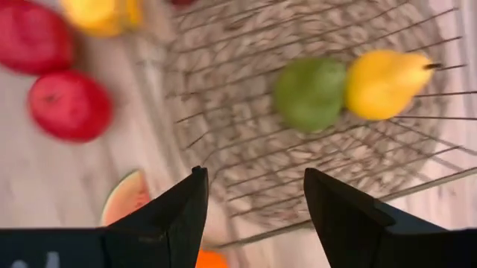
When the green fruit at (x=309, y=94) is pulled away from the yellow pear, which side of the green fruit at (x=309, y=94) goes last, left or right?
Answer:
right
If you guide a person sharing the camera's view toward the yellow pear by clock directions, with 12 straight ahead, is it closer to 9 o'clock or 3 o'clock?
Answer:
3 o'clock
